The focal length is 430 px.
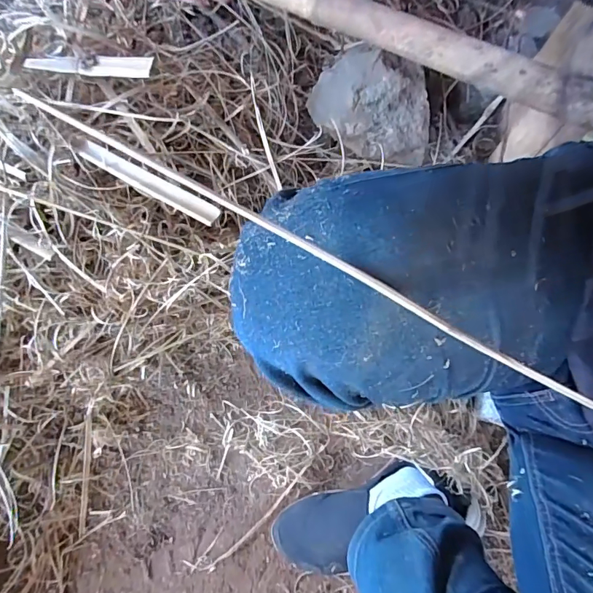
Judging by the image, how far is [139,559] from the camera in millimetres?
579

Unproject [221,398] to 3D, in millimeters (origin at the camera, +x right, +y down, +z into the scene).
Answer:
(-112, 151, 630)

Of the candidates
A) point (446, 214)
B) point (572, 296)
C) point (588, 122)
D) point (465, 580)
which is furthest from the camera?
point (588, 122)

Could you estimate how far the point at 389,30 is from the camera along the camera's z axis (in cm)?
50.3

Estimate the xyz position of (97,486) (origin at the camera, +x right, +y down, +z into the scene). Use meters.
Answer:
(-0.285, 0.273, 0.600)

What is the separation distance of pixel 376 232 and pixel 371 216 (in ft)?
0.034

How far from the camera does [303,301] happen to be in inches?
8.14

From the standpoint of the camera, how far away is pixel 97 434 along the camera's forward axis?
582 millimetres

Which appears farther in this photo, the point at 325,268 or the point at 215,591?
the point at 215,591

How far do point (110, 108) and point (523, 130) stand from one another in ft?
1.757

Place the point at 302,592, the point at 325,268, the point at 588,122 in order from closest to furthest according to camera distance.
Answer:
1. the point at 325,268
2. the point at 588,122
3. the point at 302,592

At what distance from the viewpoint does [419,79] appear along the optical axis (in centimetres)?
60.9

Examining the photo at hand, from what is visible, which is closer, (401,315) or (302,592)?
(401,315)

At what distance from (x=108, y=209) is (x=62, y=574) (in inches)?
19.77

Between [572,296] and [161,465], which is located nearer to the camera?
[572,296]

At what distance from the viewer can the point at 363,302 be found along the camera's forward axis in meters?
0.204

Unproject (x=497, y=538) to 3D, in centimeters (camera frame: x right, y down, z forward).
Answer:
(26.4, 32.0, 57.0)

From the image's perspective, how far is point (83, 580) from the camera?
571 mm

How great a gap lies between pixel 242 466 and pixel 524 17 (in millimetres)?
849

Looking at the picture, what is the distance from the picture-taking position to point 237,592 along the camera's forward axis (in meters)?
0.570

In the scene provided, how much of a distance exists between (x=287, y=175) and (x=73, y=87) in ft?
1.014

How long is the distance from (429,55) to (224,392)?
505 millimetres

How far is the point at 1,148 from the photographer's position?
522mm
